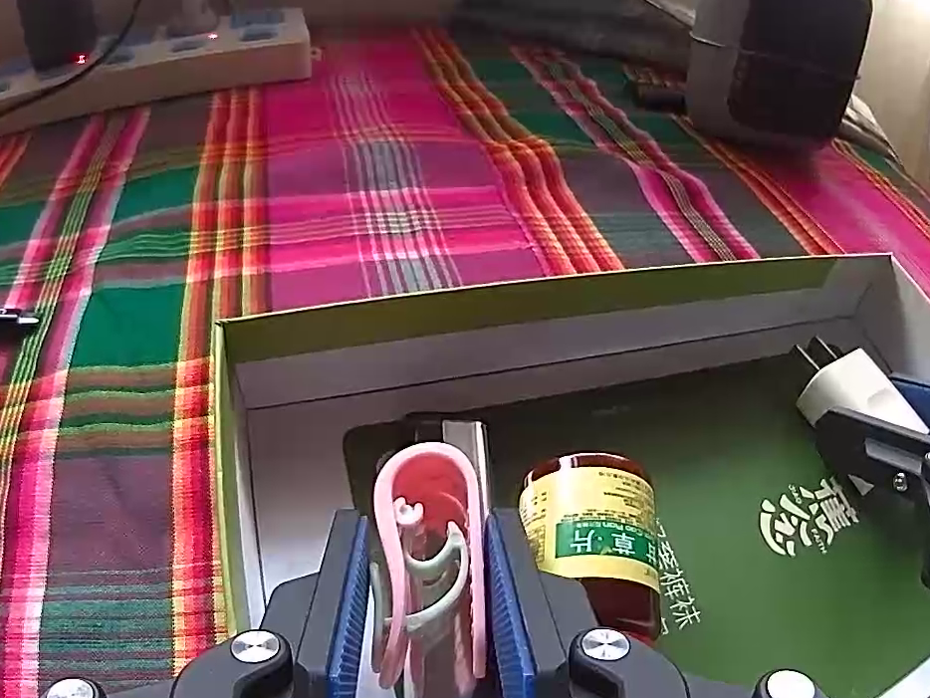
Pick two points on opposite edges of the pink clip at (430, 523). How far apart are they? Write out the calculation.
Real size ≈ 3.9 cm
Edges: (430, 443), (430, 644)
Size in pixels = 644 - 443 = 201 px
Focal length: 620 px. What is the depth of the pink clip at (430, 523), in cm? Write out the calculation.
Distance = focal length × real size / size in pixels = 620 × 3.9 / 201 = 12.0 cm
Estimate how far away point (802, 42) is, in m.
0.259
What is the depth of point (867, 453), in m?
0.141
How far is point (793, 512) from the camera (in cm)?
15.3
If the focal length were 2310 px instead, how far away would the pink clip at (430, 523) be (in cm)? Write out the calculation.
Distance = focal length × real size / size in pixels = 2310 × 3.9 / 201 = 44.8 cm
